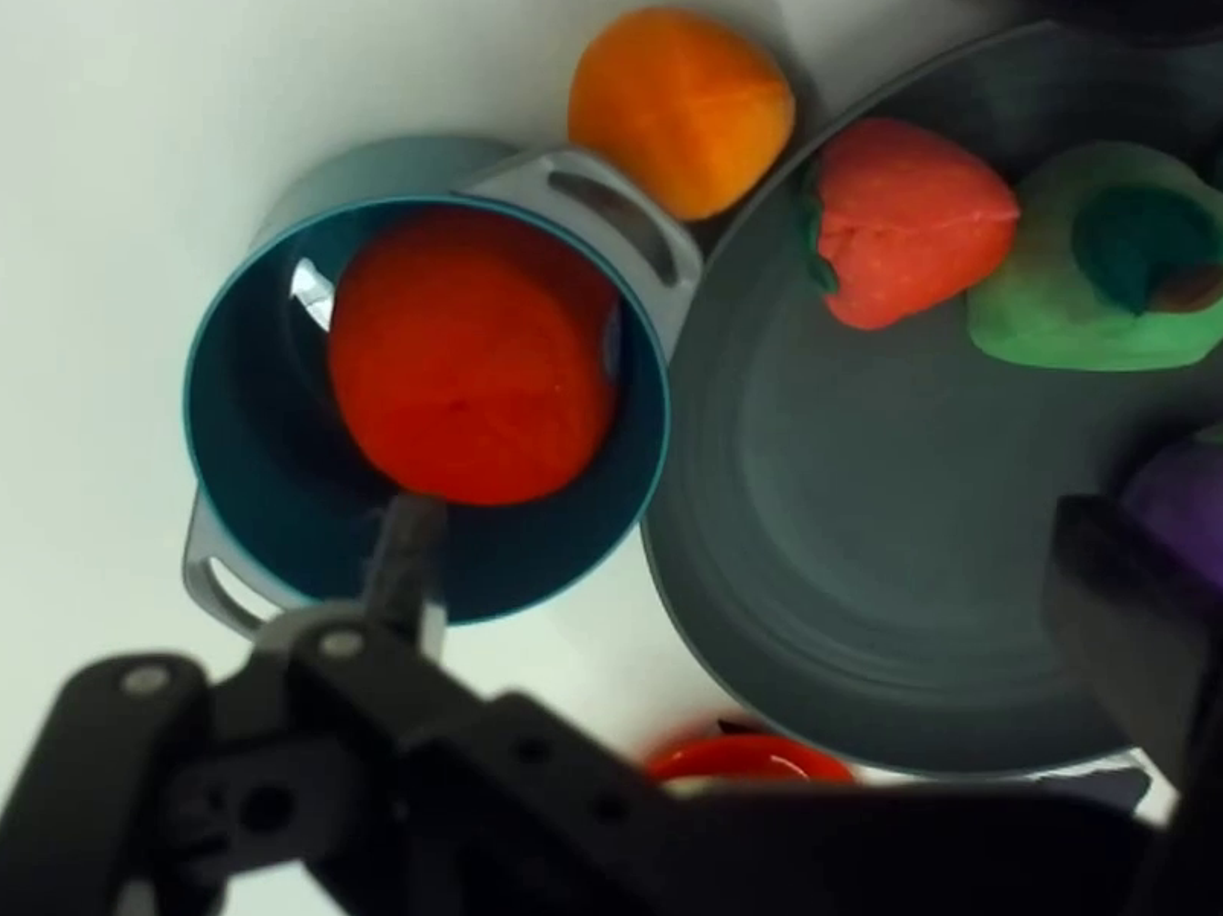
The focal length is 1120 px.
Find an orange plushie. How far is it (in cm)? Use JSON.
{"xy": [679, 101], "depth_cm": 27.3}
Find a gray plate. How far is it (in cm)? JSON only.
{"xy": [882, 451], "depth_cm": 35.7}
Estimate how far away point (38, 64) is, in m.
0.301
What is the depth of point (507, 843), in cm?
8.6
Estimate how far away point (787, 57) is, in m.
0.311
